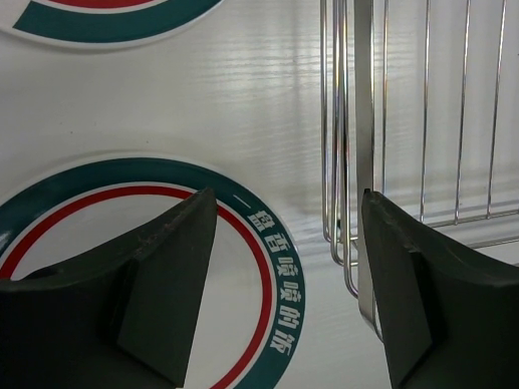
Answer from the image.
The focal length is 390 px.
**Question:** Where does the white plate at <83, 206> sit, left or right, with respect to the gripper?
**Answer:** left

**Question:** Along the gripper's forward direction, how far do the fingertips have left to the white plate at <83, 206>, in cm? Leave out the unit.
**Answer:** 3.8

